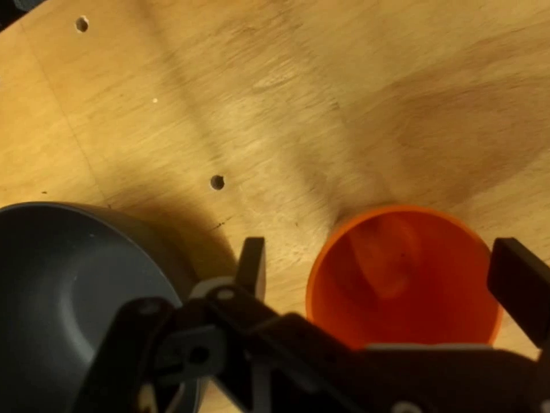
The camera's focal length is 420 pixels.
What distance separates pixel (189, 28) from the camera in inches? A rough figure will do. Number only.
10
What's the as-the-crow-flies distance from pixel (23, 154) to pixel (193, 327) in inches? A rough figure will do. Number only.
10
So how far is pixel (24, 28) from pixel (9, 128) in inches? A rough figure will do. Number only.
3
Does pixel (9, 128) or pixel (513, 259) sit farther from the camera?
pixel (9, 128)
Any idea how far pixel (257, 218) is from pixel (189, 28) in inches? A rough figure will do. Number only.
5
Please identify which of pixel (24, 28) and pixel (193, 327) is nearest the camera.
pixel (193, 327)
Check whether the distance from the camera to pixel (23, 154) is below 8 inches. Reply YES or NO.
NO.
Is pixel (257, 218) less than 14 inches away from where the picture was taken? Reply YES or NO.
YES.
